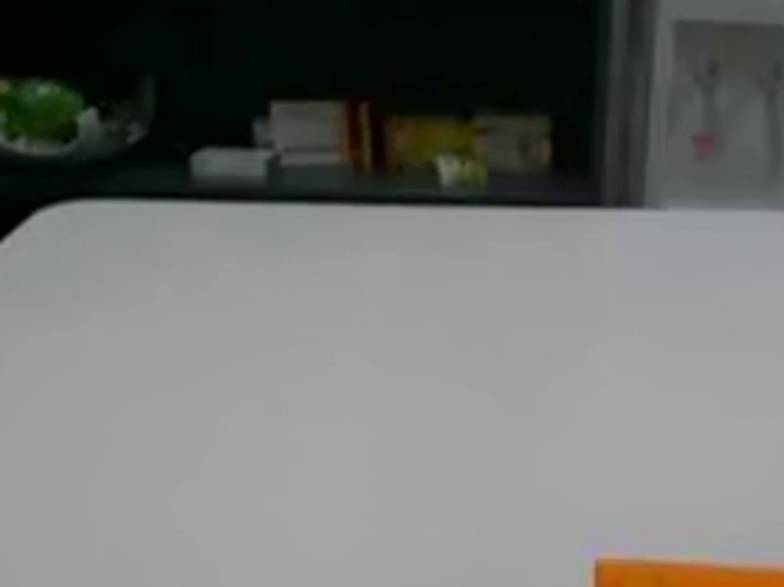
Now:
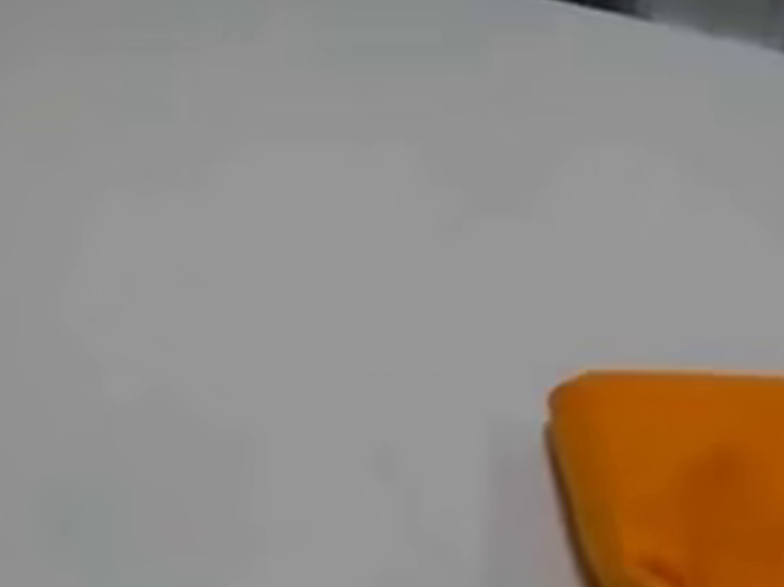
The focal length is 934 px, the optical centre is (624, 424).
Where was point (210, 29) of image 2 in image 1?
[142, 288]
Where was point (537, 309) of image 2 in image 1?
[384, 471]
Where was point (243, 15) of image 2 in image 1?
[176, 271]
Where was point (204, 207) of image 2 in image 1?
[94, 432]
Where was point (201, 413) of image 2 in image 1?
out of view
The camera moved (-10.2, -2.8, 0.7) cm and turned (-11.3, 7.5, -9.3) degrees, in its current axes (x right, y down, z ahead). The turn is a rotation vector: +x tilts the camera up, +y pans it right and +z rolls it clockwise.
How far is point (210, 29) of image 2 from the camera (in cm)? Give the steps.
In image 1: (142, 288)
Lens distortion: small
Without the rotation = (142, 288) rotated by (11.3, -7.5, 9.3) degrees = (-12, -29)
Disparity in x = -12 - 210 = -222 px
Pixels from centre = -12 - 624 = -636 px
Depth = (focal length × move right - pixels from centre × move ahead) / disparity = (934 × (-10.2) - (-636) × 0.7) / (-222) = (-9526.8 - (-445.2)) / (-222) = -9081.6 / (-222) = 40.9 cm
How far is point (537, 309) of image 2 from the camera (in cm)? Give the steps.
In image 1: (384, 471)
Lens distortion: small
Without the rotation = (384, 471) rotated by (11.3, -7.5, 9.3) degrees = (255, 232)
Disparity in x = 255 - 537 = -282 px
Pixels from centre = 255 - 624 = -369 px
Depth = (focal length × move right - pixels from centre × move ahead) / disparity = (934 × (-10.2) - (-369) × 0.7) / (-282) = (-9526.8 - (-258.3)) / (-282) = -9268.5 / (-282) = 32.9 cm
